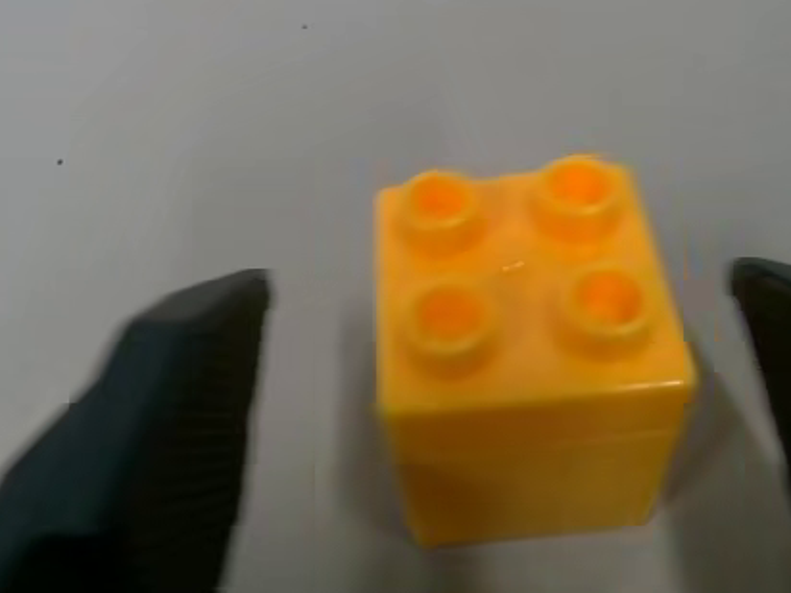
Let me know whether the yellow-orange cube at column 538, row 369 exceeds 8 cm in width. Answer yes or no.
No
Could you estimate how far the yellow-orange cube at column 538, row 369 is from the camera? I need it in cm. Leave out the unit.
8
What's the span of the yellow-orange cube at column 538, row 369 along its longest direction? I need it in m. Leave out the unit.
0.05
